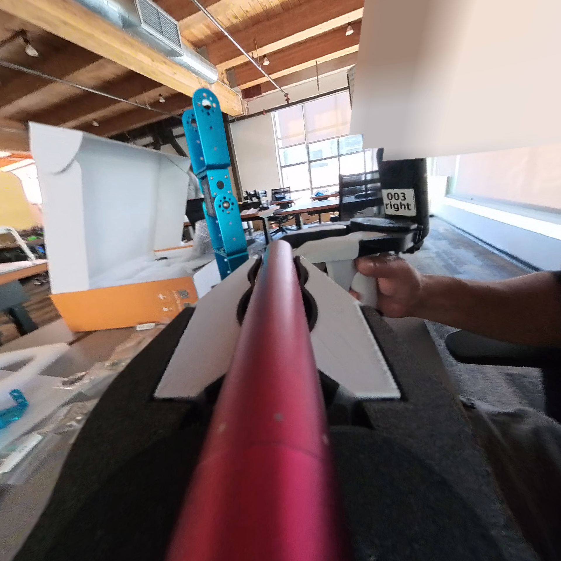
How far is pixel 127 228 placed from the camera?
595mm

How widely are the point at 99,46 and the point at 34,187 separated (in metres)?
3.615

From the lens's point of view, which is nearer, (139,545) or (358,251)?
(139,545)

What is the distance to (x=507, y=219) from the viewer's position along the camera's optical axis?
237.1cm

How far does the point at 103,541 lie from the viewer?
0.038 metres

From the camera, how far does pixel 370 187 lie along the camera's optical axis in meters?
1.994

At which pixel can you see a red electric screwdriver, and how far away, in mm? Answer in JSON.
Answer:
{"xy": [267, 394], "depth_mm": 51}

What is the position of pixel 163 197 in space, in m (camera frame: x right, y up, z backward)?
(-0.337, 0.238, -0.677)

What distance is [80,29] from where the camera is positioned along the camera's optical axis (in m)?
2.401

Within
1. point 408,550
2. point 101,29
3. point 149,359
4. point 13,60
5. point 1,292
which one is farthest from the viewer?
point 13,60

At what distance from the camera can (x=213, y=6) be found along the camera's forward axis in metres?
2.884

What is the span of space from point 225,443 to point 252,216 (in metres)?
2.621

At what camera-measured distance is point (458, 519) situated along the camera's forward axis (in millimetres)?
40

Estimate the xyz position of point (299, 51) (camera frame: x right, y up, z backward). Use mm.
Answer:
(363, 4340, -4468)

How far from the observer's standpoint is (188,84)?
12.687 ft

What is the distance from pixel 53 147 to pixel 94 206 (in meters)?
0.156

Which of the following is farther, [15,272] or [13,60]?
[13,60]

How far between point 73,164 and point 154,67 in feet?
13.954
